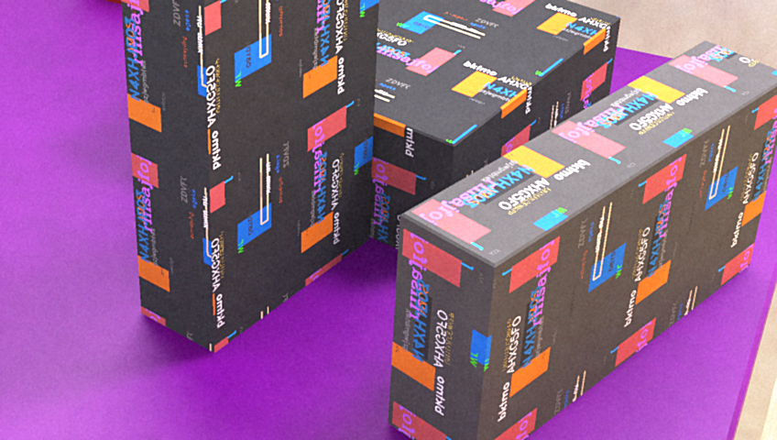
- distance from camera to the surface at column 112, row 203?
- 24.9 in
- The box located at column 579, row 248 vs the surface at column 663, row 52: is the first one nearer the camera? (yes/no)
- yes
- what is distance of the surface at column 539, row 146 to the camera
- 20.1 in
- For this image, determine the depth of the surface at column 281, row 16.
- 20.0 in
- How far does the surface at column 173, row 323 lie from the point of view of this shot?
- 22.0 in
- Is the surface at column 522, row 53 out past 46 in from the camera? (yes/no)
- no
- Give me the range from the camera to the surface at column 546, row 217.
- 18.7 in
